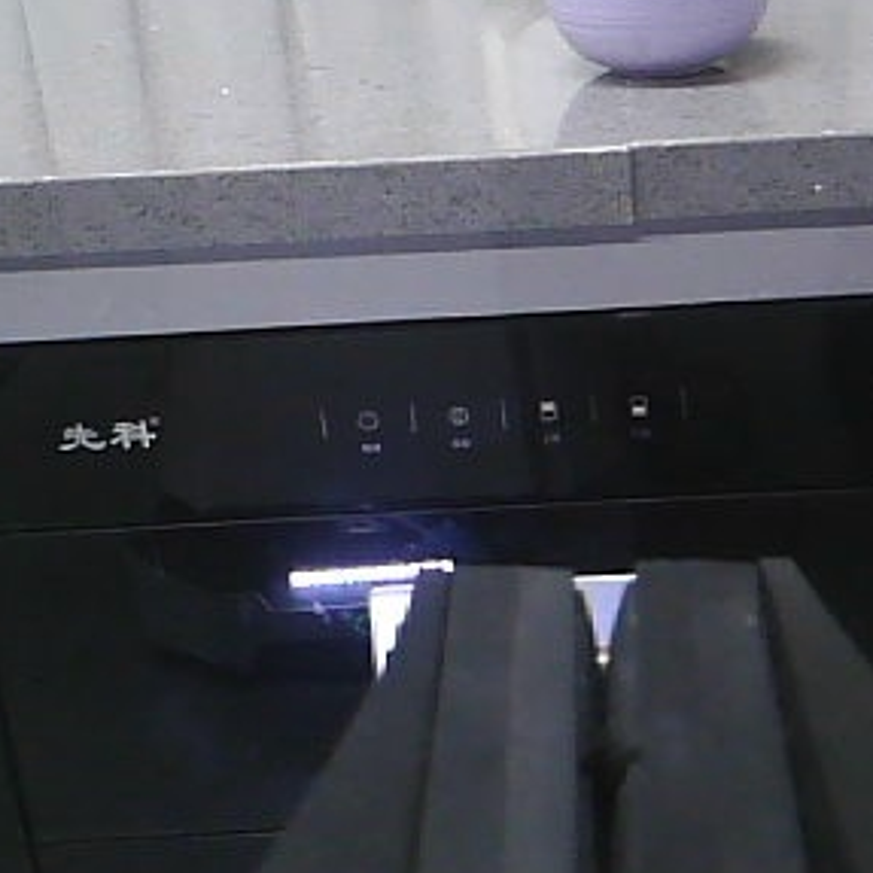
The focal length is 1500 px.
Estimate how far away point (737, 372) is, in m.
0.780
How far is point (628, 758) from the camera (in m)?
0.090
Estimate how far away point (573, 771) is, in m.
0.088
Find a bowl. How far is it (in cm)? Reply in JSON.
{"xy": [646, 10], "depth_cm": 79.5}
